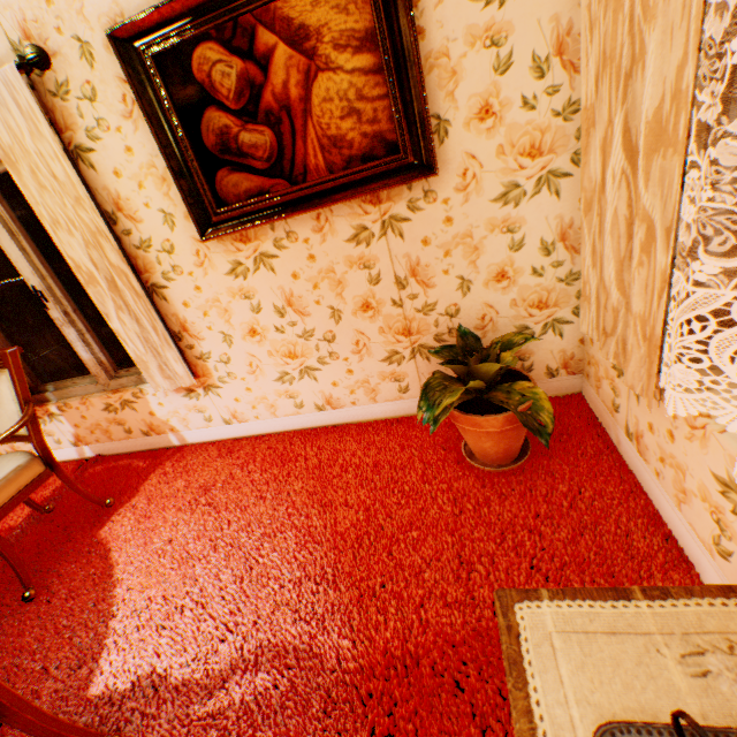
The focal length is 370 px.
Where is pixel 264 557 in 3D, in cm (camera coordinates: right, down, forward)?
(-56, 101, 196)

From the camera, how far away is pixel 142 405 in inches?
119

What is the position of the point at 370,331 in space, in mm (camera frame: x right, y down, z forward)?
(11, -244, 2404)

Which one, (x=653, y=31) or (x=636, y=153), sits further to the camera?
(x=636, y=153)

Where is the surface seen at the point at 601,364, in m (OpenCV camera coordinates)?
(1.27, -0.02, 2.01)

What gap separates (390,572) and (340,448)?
3.32 ft

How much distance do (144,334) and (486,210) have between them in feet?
7.58

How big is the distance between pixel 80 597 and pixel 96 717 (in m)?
0.77

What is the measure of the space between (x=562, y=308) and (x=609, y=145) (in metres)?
1.03

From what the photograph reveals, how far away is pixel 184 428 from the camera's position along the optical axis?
3084mm

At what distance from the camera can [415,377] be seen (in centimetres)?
254

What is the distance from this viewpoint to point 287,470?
2.52 m

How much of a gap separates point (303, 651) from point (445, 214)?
2.16 meters

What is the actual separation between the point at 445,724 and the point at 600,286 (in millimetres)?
1772

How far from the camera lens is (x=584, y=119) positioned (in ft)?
4.76

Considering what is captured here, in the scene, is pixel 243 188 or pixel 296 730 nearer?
pixel 296 730

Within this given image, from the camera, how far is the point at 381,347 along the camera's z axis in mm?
2453

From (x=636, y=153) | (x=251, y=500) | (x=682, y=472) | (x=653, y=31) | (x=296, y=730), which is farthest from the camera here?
(x=251, y=500)

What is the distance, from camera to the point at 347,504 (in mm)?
2135

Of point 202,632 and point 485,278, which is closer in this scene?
point 202,632

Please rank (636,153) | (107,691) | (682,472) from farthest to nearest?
(107,691) → (682,472) → (636,153)

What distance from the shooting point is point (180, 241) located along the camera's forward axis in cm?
227

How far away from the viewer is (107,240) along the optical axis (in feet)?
7.25
